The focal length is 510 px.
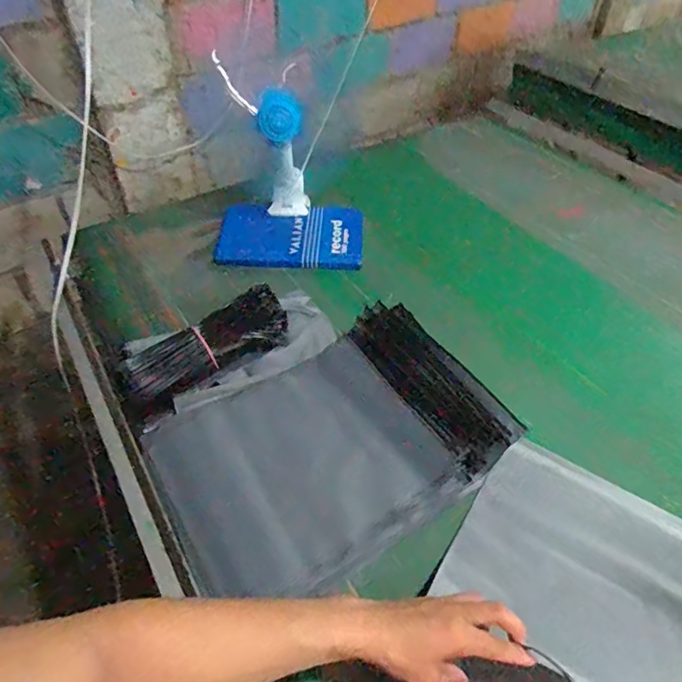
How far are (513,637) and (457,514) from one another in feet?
0.591

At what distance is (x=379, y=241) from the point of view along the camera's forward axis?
104.2 cm

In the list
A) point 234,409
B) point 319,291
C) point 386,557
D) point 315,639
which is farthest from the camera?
point 319,291

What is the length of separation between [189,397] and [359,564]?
0.342m

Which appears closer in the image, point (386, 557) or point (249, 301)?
point (386, 557)

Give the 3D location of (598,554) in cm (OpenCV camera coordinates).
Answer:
(32.5, 26.9, 64.2)

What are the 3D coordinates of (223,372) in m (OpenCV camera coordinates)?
(-0.186, 0.050, 0.803)

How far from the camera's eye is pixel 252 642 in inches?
16.18

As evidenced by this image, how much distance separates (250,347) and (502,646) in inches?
21.01

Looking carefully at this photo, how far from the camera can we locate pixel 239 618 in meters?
0.414

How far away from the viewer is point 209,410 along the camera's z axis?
2.469 ft

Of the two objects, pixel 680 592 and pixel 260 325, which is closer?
pixel 680 592

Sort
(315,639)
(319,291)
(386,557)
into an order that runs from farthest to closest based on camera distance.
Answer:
(319,291) > (386,557) > (315,639)

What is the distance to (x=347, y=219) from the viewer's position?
109.7 cm

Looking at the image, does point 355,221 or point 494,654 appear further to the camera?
point 355,221

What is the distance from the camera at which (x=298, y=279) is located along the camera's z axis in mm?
1000

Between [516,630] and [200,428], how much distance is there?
0.474 metres

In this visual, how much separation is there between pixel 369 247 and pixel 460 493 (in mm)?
553

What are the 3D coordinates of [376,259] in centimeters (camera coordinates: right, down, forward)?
(7.4, -16.8, 105.1)

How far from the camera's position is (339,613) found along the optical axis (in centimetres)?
44.9

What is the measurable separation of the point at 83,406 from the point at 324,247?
560 mm

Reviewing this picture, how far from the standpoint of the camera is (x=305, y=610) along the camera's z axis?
44.0 cm

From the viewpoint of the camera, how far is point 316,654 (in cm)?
44.0
